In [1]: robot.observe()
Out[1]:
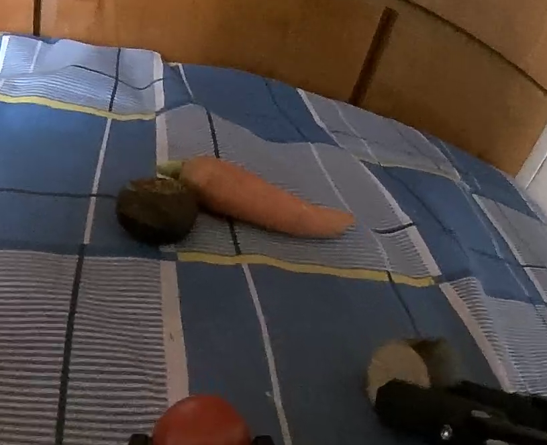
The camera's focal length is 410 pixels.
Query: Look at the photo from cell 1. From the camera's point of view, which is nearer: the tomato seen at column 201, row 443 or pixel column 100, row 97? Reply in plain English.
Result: Out of the tomato seen at column 201, row 443 and pixel column 100, row 97, closest to the camera is the tomato seen at column 201, row 443.
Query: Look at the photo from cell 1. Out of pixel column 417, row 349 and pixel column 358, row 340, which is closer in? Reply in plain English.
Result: Between pixel column 417, row 349 and pixel column 358, row 340, the lens is nearest to pixel column 417, row 349.
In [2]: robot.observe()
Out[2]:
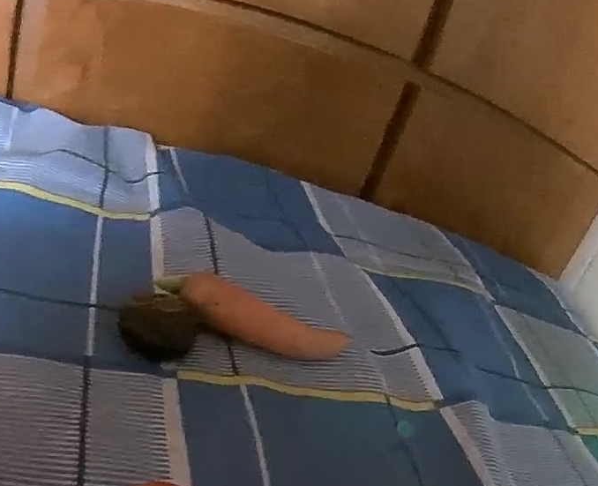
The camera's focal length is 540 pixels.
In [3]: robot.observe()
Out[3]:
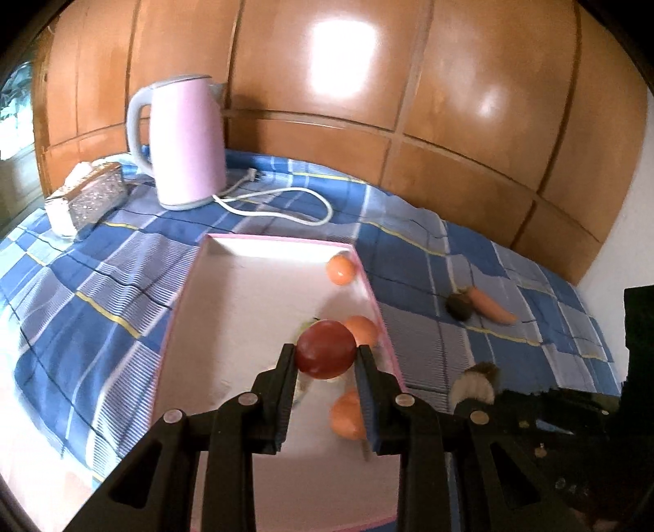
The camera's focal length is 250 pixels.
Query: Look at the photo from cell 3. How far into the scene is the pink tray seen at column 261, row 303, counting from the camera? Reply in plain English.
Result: The camera is separated from the pink tray seen at column 261, row 303 by 25 cm.
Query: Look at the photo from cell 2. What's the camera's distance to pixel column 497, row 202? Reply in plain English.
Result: The distance between the lens and pixel column 497, row 202 is 69 cm.
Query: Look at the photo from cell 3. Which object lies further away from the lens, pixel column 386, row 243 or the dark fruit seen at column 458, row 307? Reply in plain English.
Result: Between pixel column 386, row 243 and the dark fruit seen at column 458, row 307, the more distant from the lens is pixel column 386, row 243.
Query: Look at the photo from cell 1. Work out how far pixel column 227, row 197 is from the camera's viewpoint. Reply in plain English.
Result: The distance between the camera and pixel column 227, row 197 comes out to 22 cm.
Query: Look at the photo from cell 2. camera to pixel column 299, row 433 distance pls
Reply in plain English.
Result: Pixel column 299, row 433 appears at a camera distance of 25 cm.
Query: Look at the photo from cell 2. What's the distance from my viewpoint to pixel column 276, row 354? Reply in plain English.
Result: Pixel column 276, row 354 appears at a camera distance of 30 cm.
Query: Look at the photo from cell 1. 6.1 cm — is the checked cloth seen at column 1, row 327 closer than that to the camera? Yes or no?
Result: no
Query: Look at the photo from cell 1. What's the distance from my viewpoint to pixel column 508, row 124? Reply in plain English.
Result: The camera is separated from pixel column 508, row 124 by 61 cm.
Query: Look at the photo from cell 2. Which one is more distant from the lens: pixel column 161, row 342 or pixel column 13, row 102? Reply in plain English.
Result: Between pixel column 161, row 342 and pixel column 13, row 102, the more distant from the lens is pixel column 13, row 102.
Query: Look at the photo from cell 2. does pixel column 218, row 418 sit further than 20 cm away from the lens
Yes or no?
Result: yes
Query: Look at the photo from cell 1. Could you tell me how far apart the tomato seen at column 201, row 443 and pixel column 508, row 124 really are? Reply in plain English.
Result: The vector from the tomato seen at column 201, row 443 to pixel column 508, row 124 has a length of 71 cm.
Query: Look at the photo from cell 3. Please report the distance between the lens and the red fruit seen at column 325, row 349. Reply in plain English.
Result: The distance between the camera and the red fruit seen at column 325, row 349 comes out to 11 cm.
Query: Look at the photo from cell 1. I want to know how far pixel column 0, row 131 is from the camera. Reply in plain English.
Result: Seen from the camera, pixel column 0, row 131 lies at a depth of 24 cm.
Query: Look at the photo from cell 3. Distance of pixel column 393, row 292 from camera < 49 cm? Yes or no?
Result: yes
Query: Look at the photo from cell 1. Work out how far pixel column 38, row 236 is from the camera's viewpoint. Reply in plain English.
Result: The image puts pixel column 38, row 236 at a depth of 17 cm.
